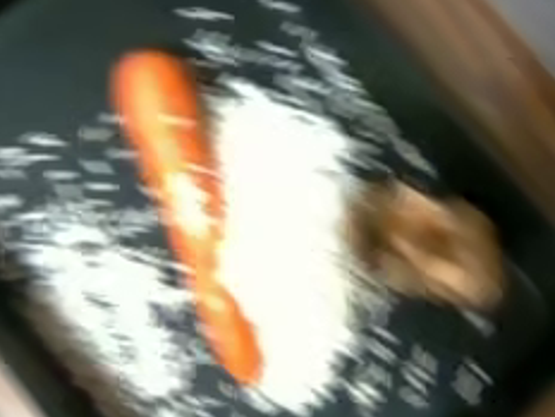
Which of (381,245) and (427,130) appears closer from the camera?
(381,245)

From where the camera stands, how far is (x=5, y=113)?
324mm

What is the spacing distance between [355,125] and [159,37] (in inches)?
3.62

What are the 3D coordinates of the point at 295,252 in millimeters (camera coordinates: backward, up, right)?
(-310, -17, 7)

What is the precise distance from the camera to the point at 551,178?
1.088ft

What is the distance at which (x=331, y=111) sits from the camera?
32.9 centimetres

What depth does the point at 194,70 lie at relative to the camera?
12.98 inches

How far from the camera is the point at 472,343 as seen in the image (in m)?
0.319

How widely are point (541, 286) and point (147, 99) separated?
0.178 metres

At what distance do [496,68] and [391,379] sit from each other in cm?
14.1

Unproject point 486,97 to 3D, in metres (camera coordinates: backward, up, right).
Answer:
(-0.336, 0.048, 0.091)

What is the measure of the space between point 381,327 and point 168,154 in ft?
0.362

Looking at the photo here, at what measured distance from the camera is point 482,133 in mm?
333

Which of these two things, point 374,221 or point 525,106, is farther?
point 525,106

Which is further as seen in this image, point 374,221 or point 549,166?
point 549,166

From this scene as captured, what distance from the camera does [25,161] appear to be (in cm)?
32.2

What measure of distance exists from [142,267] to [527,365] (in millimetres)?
162

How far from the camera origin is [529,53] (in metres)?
0.339

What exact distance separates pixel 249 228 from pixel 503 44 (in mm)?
140

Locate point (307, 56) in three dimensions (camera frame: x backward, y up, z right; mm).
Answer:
(-333, 65, 13)

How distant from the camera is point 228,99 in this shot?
32.7cm
